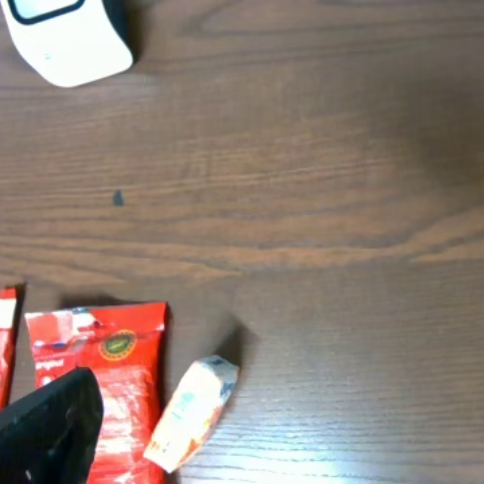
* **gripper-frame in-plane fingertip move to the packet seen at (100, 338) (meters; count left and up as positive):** (0.168, -0.144)
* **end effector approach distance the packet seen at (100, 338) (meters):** 0.210
